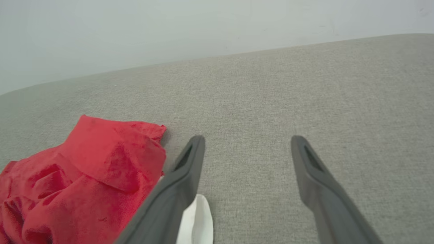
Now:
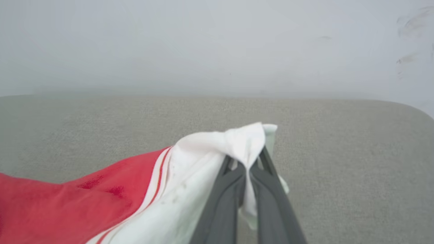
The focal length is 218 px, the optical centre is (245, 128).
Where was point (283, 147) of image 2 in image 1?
[302, 78]
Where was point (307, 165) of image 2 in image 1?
[331, 89]
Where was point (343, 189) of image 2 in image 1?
[376, 105]
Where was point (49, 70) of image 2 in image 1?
[64, 62]
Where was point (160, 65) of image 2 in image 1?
[168, 39]
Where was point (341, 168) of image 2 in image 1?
[370, 87]
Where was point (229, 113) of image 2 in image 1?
[240, 61]
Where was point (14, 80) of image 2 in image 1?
[34, 78]
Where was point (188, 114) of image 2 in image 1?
[198, 68]
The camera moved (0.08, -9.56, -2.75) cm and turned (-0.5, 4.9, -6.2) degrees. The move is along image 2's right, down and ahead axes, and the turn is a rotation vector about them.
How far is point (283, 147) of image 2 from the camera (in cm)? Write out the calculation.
Match in image 1: (302, 78)
Lens distortion: small
With the camera's turn undone = (302, 78) rotated by (0.5, -4.9, 6.2) degrees = (288, 82)
Parallax in y = 82 − 147 = -65 px
Pixels from centre = 82 − 128 = -46 px
Depth = (focal length × move down − pixels from centre × move ahead) / parallax = (218 × (-9.56) − (-46) × (-2.75)) / (-65) = (-2084.08 − 126.5) / (-65) = -2210.58 / (-65) = 34.0 cm
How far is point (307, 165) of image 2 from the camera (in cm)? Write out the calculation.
Match in image 1: (331, 89)
Lens distortion: small
With the camera's turn undone = (331, 89) rotated by (0.5, -4.9, 6.2) degrees = (314, 96)
Parallax in y = 96 − 165 = -69 px
Pixels from centre = 96 − 128 = -32 px
Depth = (focal length × move down − pixels from centre × move ahead) / parallax = (218 × (-9.56) − (-32) × (-2.75)) / (-69) = (-2084.08 − 88) / (-69) = -2172.08 / (-69) = 31.5 cm
